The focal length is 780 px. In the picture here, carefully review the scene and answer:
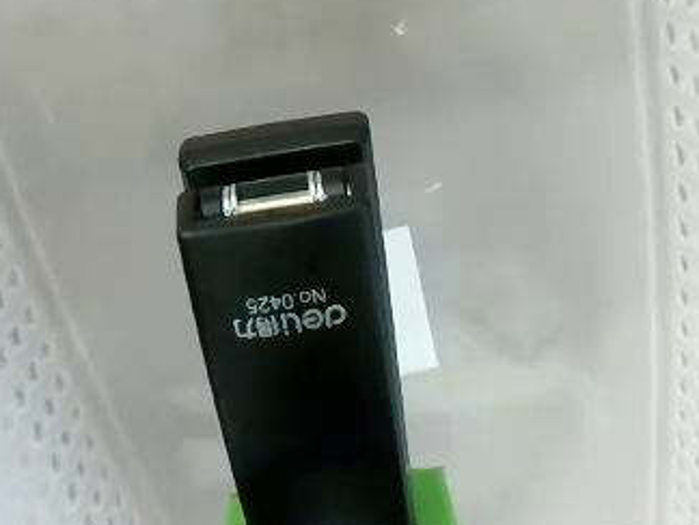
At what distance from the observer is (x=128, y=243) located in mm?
218

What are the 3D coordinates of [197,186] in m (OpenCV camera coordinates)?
(-0.022, -0.011, 0.115)

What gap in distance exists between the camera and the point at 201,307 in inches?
4.15

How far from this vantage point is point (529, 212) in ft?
0.744

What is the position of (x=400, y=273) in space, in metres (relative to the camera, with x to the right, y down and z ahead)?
(0.015, 0.003, 0.230)

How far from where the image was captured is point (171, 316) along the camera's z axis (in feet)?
0.753

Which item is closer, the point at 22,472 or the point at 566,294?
the point at 22,472

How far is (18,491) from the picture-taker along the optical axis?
0.605ft

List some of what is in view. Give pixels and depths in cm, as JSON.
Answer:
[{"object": "stapler", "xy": [296, 405], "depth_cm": 11.0}]

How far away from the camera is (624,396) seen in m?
0.260

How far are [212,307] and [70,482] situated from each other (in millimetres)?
134

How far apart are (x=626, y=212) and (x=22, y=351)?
7.13 inches

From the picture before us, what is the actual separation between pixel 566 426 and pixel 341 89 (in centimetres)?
14.1

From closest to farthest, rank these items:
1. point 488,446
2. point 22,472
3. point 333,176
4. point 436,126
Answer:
point 333,176, point 22,472, point 436,126, point 488,446

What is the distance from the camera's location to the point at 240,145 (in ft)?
0.380

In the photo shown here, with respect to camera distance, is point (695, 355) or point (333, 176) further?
point (695, 355)

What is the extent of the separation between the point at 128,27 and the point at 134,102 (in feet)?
0.068

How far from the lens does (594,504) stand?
282 mm
